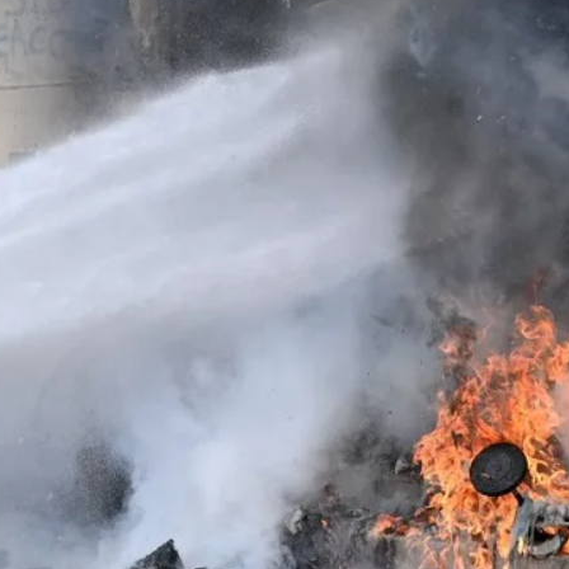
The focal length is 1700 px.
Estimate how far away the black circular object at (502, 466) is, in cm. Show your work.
Edges: (468, 471), (529, 471)
True size ≈ 26.7 cm
Size in pixels = 529 - 468 = 61 px
Depth = focal length · true size / size in pixels = 1700 · 26.7 / 61 = 744.1 cm
